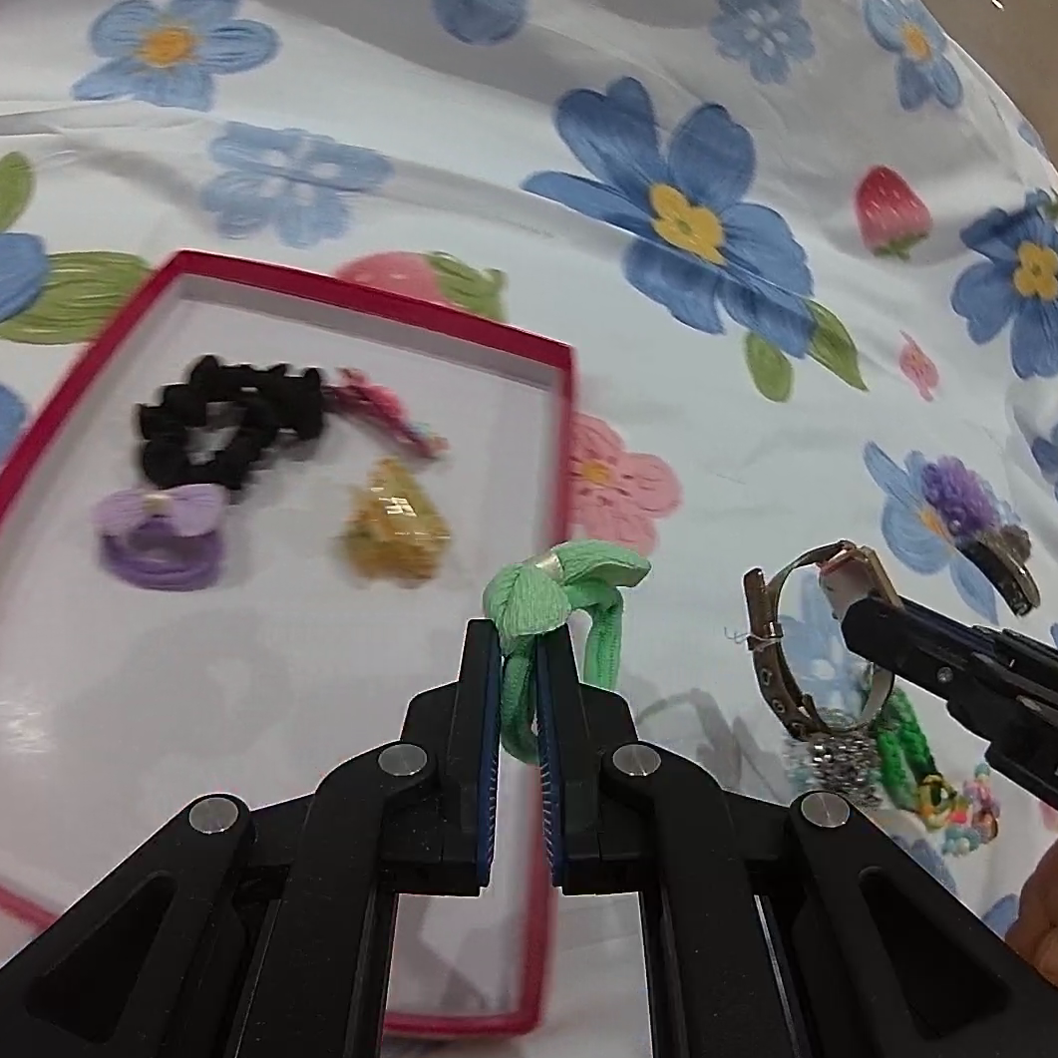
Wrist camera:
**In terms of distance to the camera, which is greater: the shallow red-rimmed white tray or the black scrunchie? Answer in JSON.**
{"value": "black scrunchie"}

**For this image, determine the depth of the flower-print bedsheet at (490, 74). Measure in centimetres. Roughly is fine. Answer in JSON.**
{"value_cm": 39}

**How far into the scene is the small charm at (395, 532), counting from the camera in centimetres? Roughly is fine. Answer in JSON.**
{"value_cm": 21}

